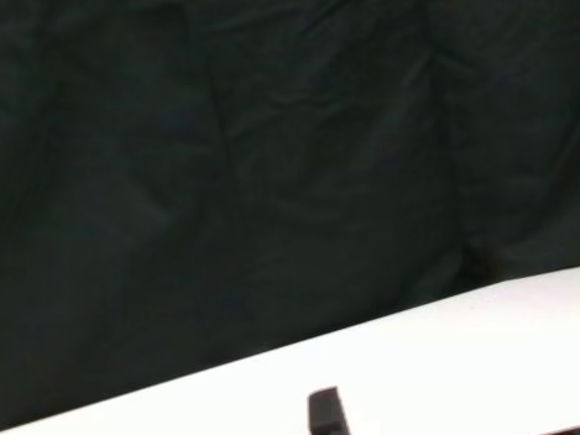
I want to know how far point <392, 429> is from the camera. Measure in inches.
16.2 in
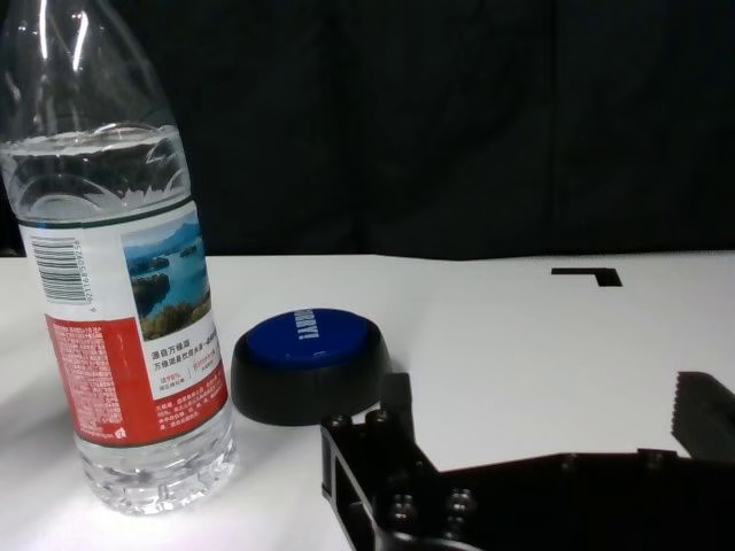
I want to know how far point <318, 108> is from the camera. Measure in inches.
22.8 in
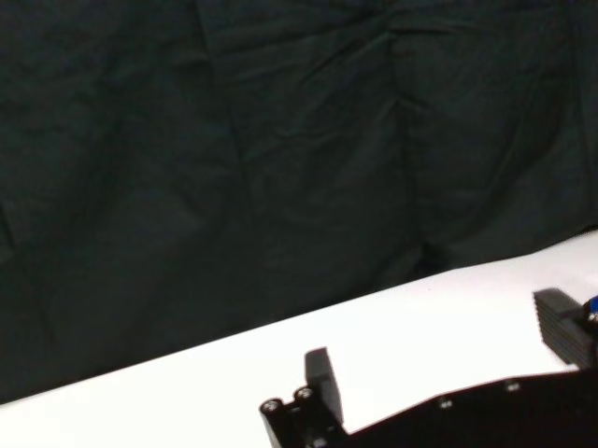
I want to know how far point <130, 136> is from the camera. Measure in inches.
19.0 in
